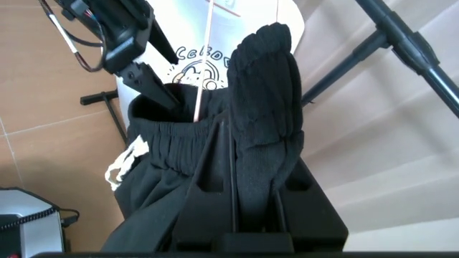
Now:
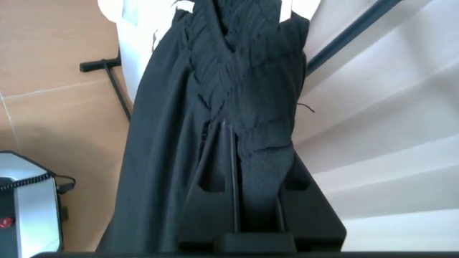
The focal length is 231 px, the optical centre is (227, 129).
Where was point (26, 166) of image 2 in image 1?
[31, 202]
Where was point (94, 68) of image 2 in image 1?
[94, 101]
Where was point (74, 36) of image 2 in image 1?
[75, 71]
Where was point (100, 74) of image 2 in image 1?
[99, 106]
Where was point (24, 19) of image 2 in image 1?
[28, 58]
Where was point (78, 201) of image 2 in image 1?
[80, 232]
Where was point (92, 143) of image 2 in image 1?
[93, 174]
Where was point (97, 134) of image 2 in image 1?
[98, 164]
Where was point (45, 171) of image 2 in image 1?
[50, 206]
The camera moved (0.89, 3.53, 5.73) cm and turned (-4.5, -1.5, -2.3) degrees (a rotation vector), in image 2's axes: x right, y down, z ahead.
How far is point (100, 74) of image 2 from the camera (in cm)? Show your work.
In image 1: (99, 106)
Lens distortion: small
Corrected for the turn = (99, 106) rotated by (4.5, 1.5, 2.3) degrees = (107, 83)
Parallax in y = 83 - 74 = 9 px, too small to triangulate
Depth by eye ≈ 117.7 cm
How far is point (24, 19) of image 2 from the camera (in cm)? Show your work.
In image 1: (28, 58)
Lens distortion: small
Corrected for the turn = (28, 58) rotated by (4.5, 1.5, 2.3) degrees = (36, 31)
Parallax in x = 36 - 24 = 12 px
Pixels from centre = 36 - 227 = -191 px
Depth = (focal length × move right - pixels from centre × move ahead) / parallax = (231 × 0.89 - (-191) × 5.73) / 12 = (205.59 - (-1094.43)) / 12 = 1300.02 / 12 = 108.3 cm
